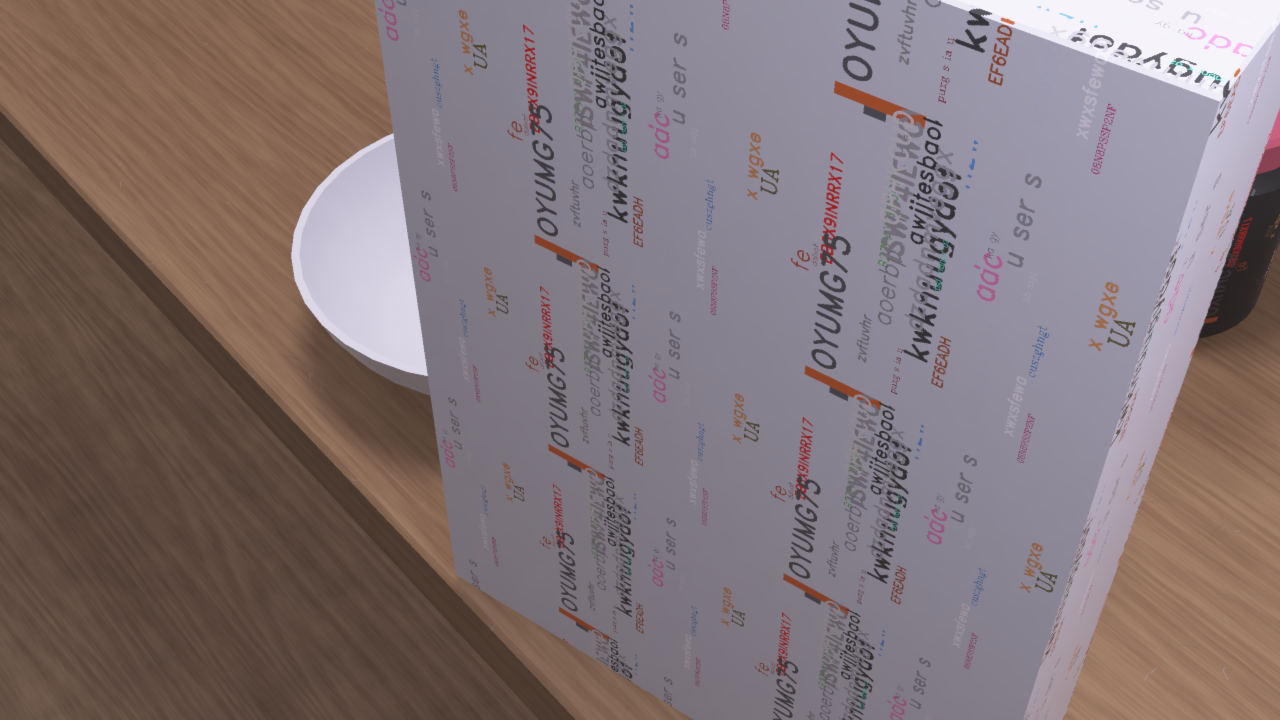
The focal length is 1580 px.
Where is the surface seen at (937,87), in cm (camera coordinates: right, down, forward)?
(5.5, -5.1, 29.3)

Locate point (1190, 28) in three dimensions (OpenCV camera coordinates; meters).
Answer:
(0.095, -0.058, 0.274)

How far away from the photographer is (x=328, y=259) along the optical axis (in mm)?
608

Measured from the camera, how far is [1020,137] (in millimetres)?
289

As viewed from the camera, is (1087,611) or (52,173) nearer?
(1087,611)

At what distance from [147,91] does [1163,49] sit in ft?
1.876

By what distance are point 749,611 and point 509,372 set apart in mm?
95

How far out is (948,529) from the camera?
368 mm

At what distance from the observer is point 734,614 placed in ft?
1.469

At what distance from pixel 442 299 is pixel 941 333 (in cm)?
16.1

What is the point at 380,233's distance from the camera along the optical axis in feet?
2.083

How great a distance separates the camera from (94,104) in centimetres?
73.1

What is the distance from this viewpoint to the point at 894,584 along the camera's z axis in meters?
0.394

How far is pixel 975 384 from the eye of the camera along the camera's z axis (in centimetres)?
33.4

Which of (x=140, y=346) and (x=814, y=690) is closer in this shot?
(x=814, y=690)

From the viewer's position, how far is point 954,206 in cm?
30.8

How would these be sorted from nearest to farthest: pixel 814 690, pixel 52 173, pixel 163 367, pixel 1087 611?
pixel 1087 611
pixel 814 690
pixel 52 173
pixel 163 367

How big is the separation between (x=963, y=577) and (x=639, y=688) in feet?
0.538

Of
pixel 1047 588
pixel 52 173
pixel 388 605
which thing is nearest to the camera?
pixel 1047 588

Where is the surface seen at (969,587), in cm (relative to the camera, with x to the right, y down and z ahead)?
(7.9, 5.4, 37.7)

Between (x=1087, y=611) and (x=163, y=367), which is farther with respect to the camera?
(x=163, y=367)

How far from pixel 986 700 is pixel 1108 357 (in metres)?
0.127
